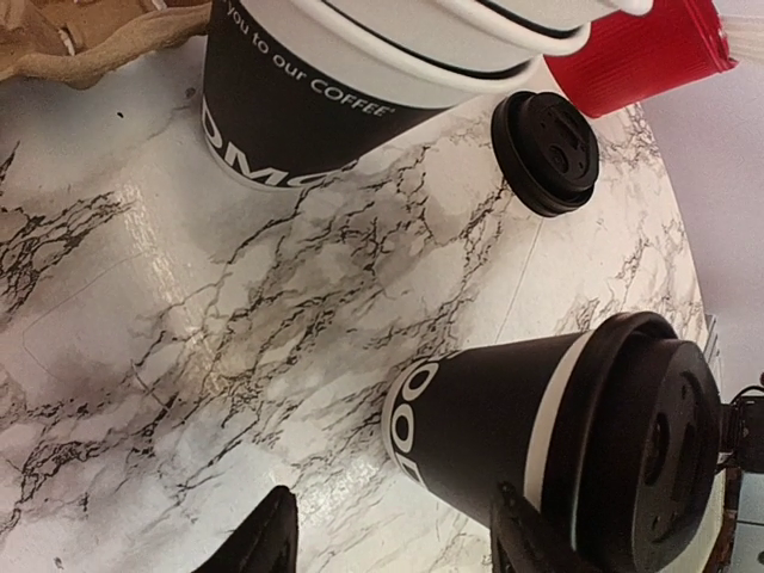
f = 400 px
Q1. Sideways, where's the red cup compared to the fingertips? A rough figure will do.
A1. 19cm right

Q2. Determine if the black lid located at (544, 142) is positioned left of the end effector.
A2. no

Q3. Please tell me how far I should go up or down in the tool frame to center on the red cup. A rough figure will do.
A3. 16cm up

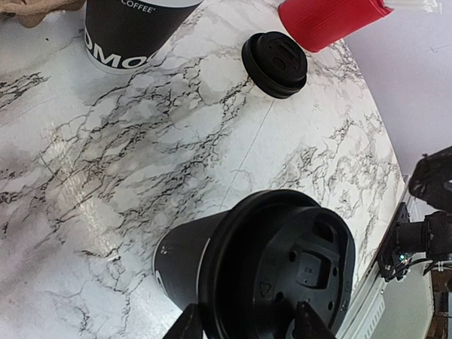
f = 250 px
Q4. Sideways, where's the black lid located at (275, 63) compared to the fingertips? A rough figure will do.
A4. 3cm right

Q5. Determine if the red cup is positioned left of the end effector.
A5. no

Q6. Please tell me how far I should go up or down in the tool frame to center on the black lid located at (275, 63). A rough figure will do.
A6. 10cm up

